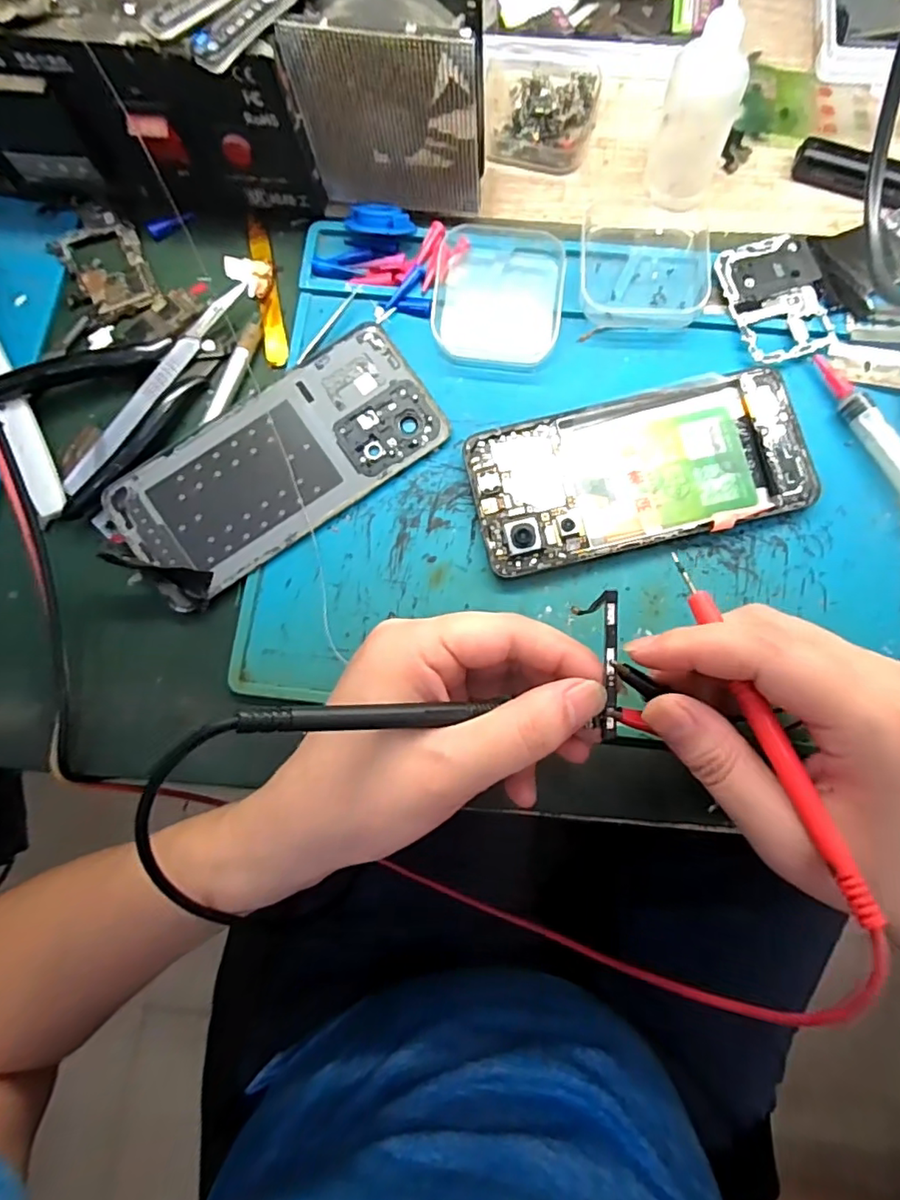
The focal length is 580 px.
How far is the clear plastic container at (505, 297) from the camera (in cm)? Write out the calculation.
Opposite edges: (497, 227), (497, 368)
Real span across the view: about 7.2 cm
Apparent span = 368 - 227 = 141 px
Distance from the camera = focal length * real span / apparent span = 580 * 7.2 / 141 = 29.6 cm
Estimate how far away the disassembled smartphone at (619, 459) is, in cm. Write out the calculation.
Opposite edges: (476, 514), (803, 436)
Real span across the view: about 16.1 cm
Apparent span = sqrt((803 - 476)^2 + (514 - 436)^2) = 336 px
Distance from the camera = focal length * real span / apparent span = 580 * 16.1 / 336 = 27.8 cm
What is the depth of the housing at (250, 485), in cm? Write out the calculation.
Opposite edges: (107, 559), (403, 357)
Real span across the view: about 17.3 cm
Apparent span = sqrt((403 - 107)^2 + (559 - 357)^2) = 358 px
Distance from the camera = focal length * real span / apparent span = 580 * 17.3 / 358 = 28.0 cm
